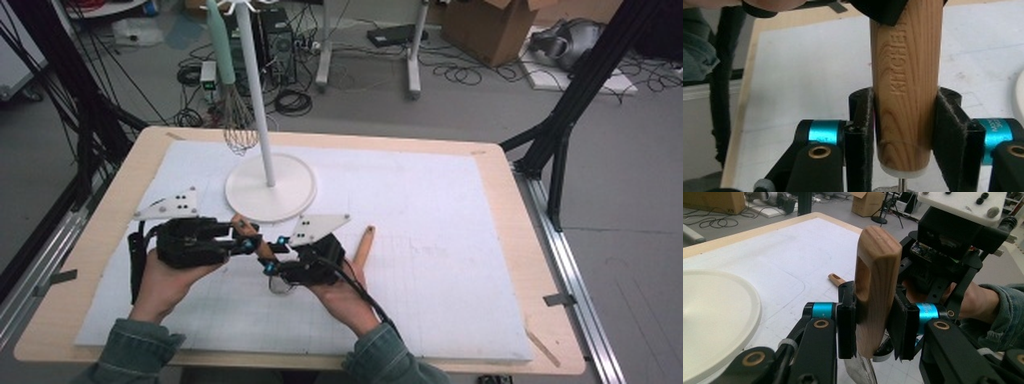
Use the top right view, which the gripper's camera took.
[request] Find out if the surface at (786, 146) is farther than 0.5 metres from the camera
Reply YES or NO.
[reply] NO
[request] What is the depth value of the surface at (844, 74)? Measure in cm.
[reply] Roughly 31.7 centimetres
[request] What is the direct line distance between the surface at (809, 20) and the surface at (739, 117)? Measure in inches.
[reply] Roughly 8.3 inches
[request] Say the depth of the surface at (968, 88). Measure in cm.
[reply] Roughly 28.2 centimetres
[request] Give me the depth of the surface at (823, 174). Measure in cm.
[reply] Roughly 6.1 centimetres
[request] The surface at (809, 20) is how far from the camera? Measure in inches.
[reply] Roughly 16.8 inches
